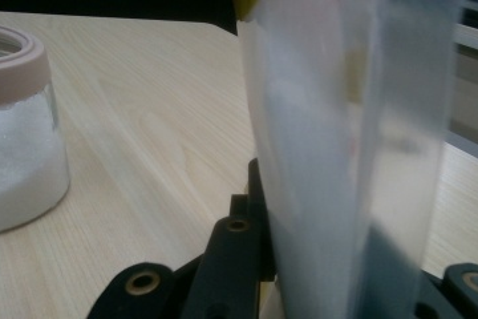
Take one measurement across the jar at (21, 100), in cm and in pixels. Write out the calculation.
Physical span ≈ 10.8 cm
Edges: (21, 31), (21, 225)
Span in pixels = 225 - 31 = 194 px
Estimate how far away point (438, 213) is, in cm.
26.9
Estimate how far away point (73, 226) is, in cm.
17.4
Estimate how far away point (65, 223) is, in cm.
17.5
